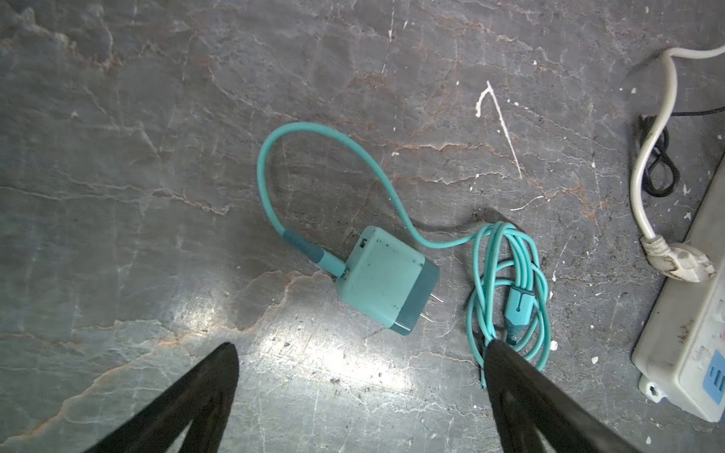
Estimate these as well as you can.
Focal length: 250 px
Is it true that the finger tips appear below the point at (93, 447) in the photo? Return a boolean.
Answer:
False.
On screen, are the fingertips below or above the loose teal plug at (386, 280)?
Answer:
Below.
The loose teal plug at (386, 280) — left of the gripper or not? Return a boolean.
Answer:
False
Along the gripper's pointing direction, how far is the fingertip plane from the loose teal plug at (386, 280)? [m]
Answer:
0.043 metres.
